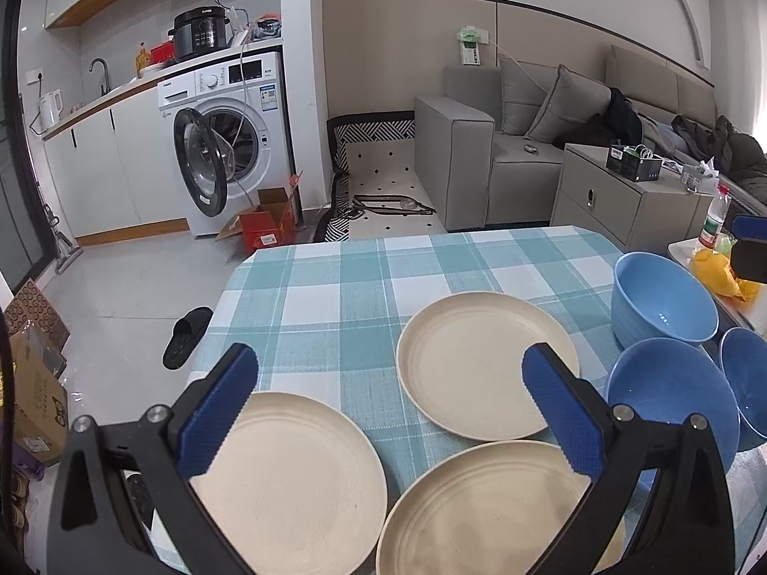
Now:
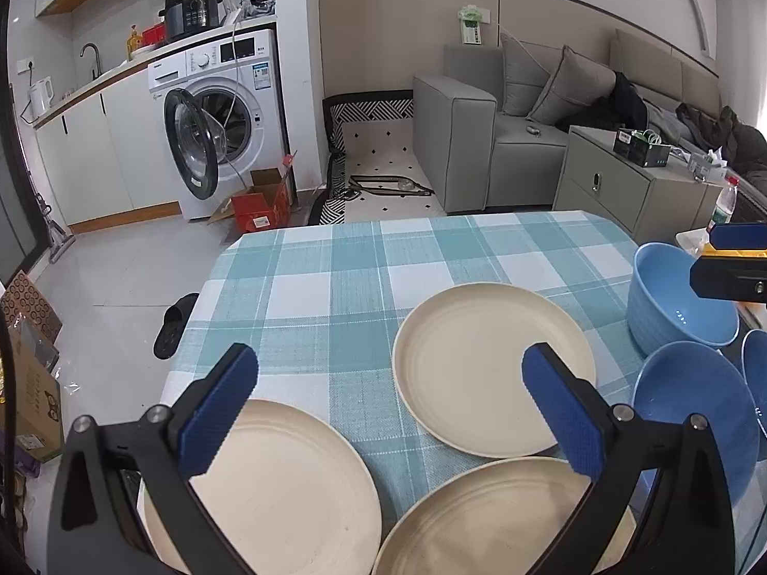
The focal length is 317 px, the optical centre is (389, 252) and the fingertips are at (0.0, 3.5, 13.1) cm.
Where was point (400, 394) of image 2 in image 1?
[403, 389]
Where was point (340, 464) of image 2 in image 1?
[349, 448]
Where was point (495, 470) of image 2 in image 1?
[490, 451]
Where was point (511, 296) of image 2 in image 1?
[503, 303]
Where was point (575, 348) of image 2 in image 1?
[563, 349]
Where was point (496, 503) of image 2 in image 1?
[491, 482]
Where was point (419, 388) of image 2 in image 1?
[420, 383]
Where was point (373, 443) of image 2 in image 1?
[380, 430]
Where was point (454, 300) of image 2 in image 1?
[451, 307]
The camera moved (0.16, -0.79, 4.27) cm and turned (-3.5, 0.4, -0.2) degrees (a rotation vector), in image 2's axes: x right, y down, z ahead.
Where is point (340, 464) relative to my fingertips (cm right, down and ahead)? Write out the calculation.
Same point in image 1: (349, 448)
Lens distortion: too large to triangulate
Depth by eye ≈ 20.0 cm
Right of the camera ≈ -3.7 cm
Down from the camera ≈ 16.1 cm
Offset = (right, down, depth) - fingertips = (-3.7, 16.1, 20.0) - (0.0, 3.5, 13.1) = (-3.7, 12.6, 6.9) cm
Between the fingers? no
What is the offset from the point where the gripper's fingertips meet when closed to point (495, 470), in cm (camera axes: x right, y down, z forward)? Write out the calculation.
Same point in image 1: (490, 451)
Lens distortion: too large to triangulate
Depth by eye ≈ 18.1 cm
Right of the camera ≈ 7.7 cm
Down from the camera ≈ 15.8 cm
Offset = (right, down, depth) - fingertips = (7.7, 15.8, 18.1) - (0.0, 3.5, 13.1) = (7.7, 12.3, 5.0) cm
Between the fingers? no
